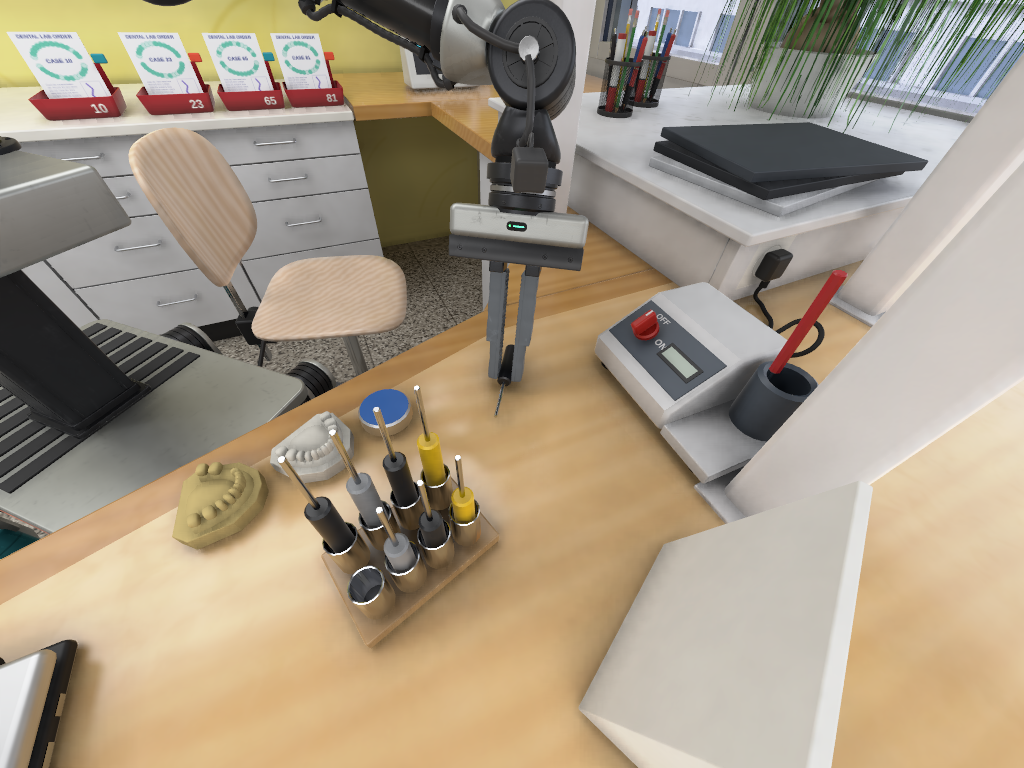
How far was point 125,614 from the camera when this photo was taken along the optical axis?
27.8cm

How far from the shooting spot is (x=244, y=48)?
132.9 centimetres

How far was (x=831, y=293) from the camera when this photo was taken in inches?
11.28

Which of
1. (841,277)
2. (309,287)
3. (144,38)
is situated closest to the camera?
(841,277)

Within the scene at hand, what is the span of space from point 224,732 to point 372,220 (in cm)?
180.5

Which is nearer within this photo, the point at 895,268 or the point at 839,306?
the point at 895,268

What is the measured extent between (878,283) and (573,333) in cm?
45.4

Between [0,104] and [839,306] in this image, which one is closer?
[839,306]

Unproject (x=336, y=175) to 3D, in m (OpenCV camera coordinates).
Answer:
(-0.708, -0.841, 1.528)

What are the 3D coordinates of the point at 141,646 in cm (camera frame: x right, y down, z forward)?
(-25.9, 18.4, 26.5)

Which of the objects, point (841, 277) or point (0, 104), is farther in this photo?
point (0, 104)

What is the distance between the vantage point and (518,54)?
287 millimetres

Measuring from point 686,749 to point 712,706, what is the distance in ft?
0.065

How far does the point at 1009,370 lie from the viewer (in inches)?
6.91

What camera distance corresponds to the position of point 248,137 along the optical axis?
1.337 metres

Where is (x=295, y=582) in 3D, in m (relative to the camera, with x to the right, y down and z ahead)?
(-0.170, 0.156, 0.297)

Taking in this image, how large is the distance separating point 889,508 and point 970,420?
0.679ft

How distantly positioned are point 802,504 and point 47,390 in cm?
92.3

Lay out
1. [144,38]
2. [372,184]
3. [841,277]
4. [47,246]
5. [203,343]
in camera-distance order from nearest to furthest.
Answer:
[841,277], [47,246], [203,343], [144,38], [372,184]

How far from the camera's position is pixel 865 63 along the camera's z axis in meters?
0.852

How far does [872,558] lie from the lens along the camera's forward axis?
1.072ft

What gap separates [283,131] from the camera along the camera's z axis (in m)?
1.367

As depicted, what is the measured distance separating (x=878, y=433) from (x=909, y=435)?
14mm
